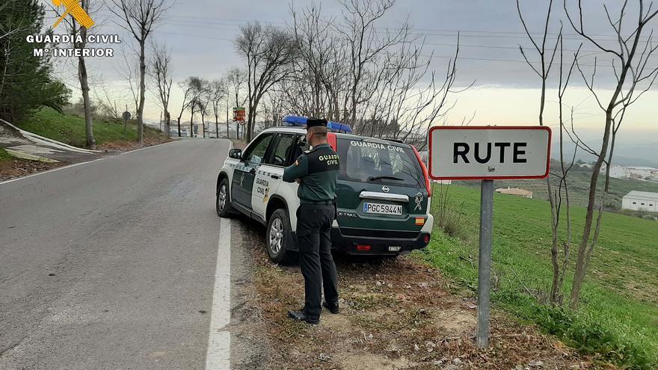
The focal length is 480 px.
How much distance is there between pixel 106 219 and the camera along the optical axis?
8008mm

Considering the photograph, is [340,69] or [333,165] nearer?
[333,165]

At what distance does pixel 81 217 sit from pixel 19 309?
13.6 feet

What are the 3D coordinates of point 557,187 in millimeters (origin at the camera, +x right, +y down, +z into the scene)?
(2291, 23, 4805)

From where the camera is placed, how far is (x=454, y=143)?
3381mm

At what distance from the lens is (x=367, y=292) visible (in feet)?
16.6

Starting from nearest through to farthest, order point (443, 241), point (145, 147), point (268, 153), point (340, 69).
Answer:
point (268, 153) < point (443, 241) < point (340, 69) < point (145, 147)

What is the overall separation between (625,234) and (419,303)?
86.9ft

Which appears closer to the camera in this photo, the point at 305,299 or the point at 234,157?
the point at 305,299

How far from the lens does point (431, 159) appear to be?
337 cm

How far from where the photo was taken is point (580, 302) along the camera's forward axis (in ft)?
27.8

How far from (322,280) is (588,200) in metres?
2.74

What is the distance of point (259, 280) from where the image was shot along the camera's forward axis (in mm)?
5152

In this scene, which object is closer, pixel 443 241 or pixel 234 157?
pixel 234 157

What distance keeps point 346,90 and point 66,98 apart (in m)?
27.7

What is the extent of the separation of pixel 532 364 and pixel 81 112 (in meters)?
57.7

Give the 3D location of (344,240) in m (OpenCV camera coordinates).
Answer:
(0.16, 0.59, 5.13)

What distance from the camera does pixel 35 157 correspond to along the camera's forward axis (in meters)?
17.2

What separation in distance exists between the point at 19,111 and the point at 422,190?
77.8ft

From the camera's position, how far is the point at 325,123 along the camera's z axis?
4.40m

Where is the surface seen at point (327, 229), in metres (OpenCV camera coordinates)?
(-0.02, 0.41, 4.46)

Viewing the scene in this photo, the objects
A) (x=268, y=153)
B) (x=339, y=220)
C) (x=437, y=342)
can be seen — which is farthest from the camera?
(x=268, y=153)

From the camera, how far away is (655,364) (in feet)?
11.2
